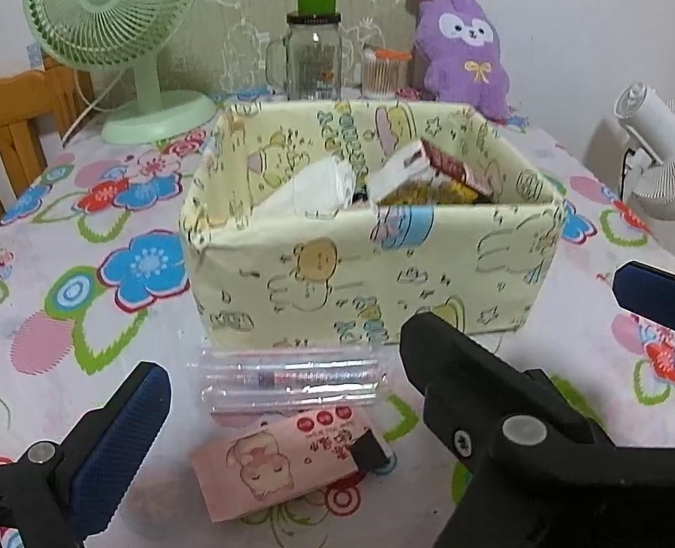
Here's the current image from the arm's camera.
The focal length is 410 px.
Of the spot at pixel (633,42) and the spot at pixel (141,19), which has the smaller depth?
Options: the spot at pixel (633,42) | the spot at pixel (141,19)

the spot at pixel (141,19)

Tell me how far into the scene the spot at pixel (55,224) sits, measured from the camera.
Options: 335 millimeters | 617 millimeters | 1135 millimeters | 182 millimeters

335 millimeters

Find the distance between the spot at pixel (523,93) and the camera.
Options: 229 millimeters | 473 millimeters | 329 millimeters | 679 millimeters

679 millimeters

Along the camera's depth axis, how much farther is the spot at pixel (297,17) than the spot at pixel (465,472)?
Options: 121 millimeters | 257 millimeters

257 millimeters

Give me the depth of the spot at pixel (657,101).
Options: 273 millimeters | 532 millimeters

532 millimeters

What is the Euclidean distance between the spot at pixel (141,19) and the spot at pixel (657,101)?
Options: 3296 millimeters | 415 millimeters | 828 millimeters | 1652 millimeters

828 millimeters

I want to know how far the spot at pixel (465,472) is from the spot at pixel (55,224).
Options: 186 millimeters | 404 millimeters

404 millimeters

